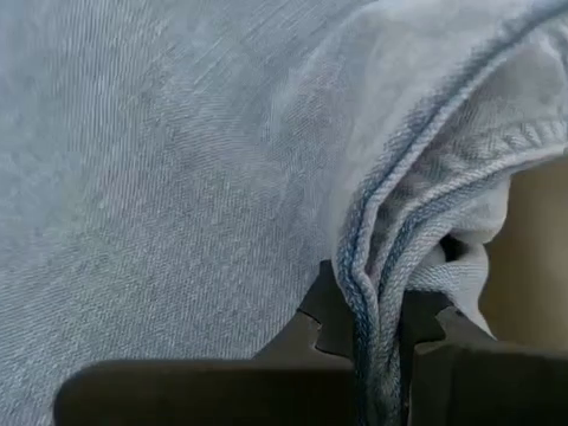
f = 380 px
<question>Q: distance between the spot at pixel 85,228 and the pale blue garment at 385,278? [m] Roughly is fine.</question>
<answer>0.13 metres</answer>
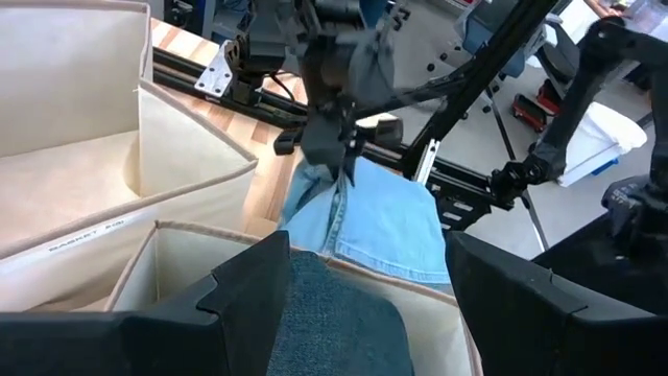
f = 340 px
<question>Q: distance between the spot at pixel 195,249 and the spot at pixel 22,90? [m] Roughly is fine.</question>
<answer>0.31 metres</answer>
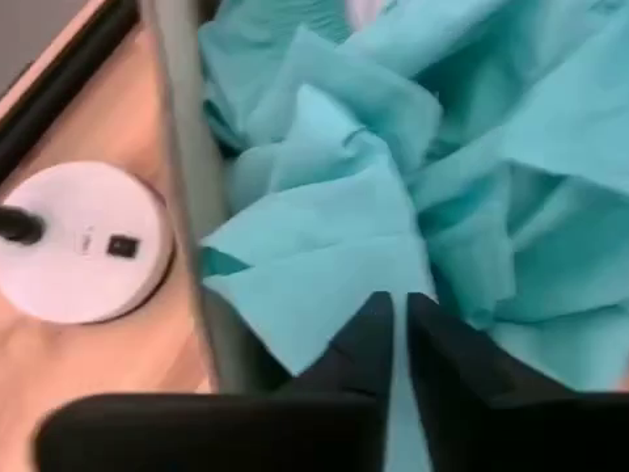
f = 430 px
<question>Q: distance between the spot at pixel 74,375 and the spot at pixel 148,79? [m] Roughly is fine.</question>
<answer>0.26 metres</answer>
